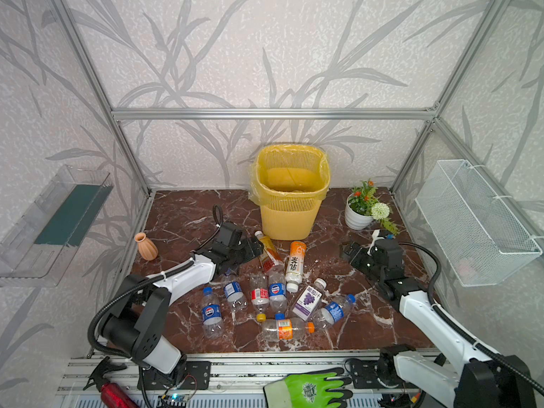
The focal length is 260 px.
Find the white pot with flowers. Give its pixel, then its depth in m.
(362, 208), 1.055 m
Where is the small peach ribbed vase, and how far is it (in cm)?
(147, 249), 93.7 cm
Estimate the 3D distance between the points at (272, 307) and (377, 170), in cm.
79.6
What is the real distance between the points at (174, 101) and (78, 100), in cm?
29.5
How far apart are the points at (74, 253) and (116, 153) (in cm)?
53.0
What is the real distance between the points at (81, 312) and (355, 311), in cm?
89.1
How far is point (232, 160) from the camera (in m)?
1.153
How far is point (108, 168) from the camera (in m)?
0.982
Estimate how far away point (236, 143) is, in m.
1.085
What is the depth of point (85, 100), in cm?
84.8
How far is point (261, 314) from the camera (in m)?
0.829
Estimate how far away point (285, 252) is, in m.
1.016
